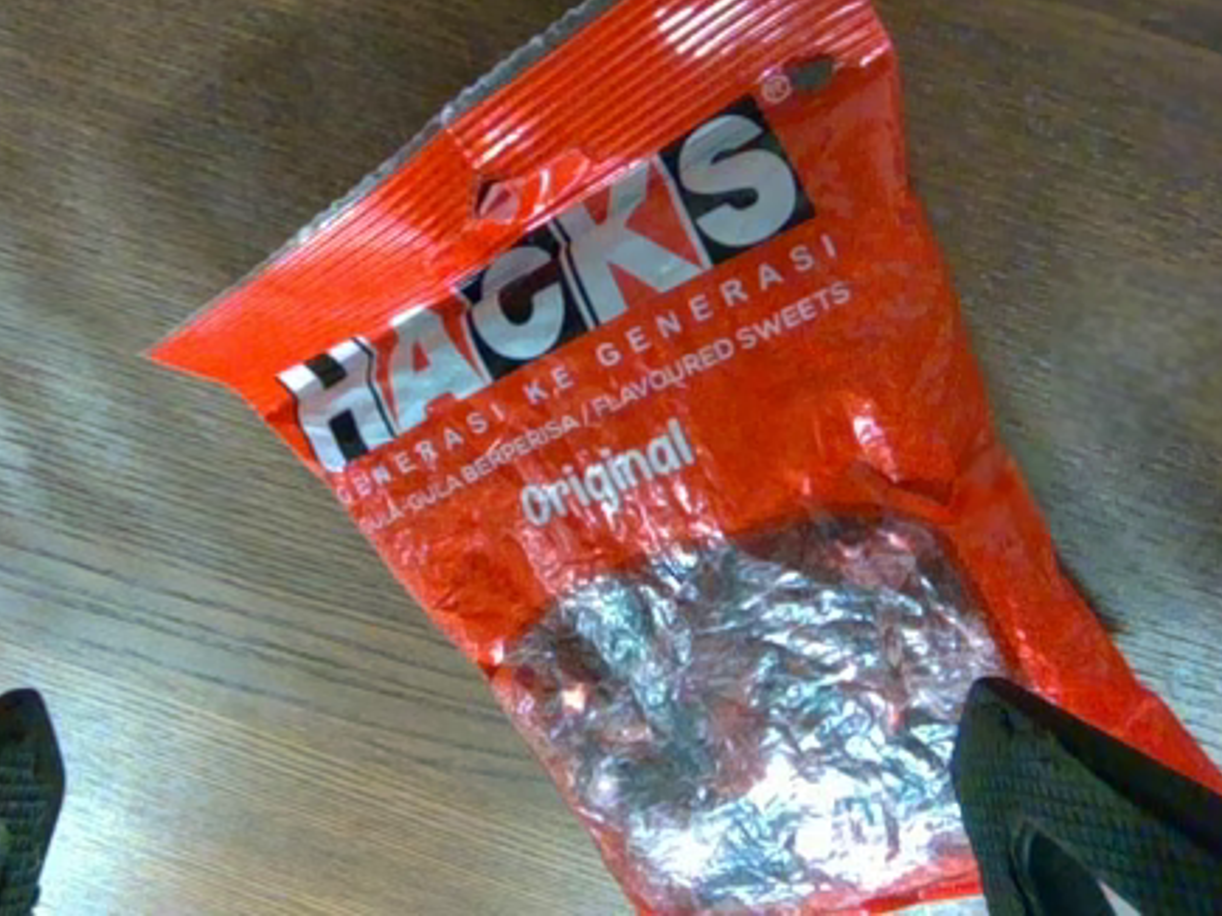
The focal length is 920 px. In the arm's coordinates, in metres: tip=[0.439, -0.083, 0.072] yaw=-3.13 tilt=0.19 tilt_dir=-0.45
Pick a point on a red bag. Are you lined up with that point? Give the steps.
Red bag: pixel (602, 355)
Going straight down, the gripper lands at: (563, 513)
Error right in the picture: about 0.004 m
Error up in the picture: about 0.026 m
Picture right, in the arm's axes = (cos(yaw), sin(yaw)) = (cos(-3.13), sin(-3.13)) = (-1.000, -0.012)
Picture up, in the arm's axes = (-sin(yaw), cos(yaw)) = (0.012, -1.000)
Move = error right * picture right + error up * picture up = 0.004 * (-1.000, -0.012) + 0.026 * (0.012, -1.000) = (-0.004, -0.026) m
Goal = tip + move = (0.439, -0.083) + (-0.004, -0.026) = (0.435, -0.109) m
Length of the move = sqrt((-0.004)^2 + (-0.026)^2) = 0.026 m
Lined up (within 0.02 m)? 0.026 >= 0.02, so no
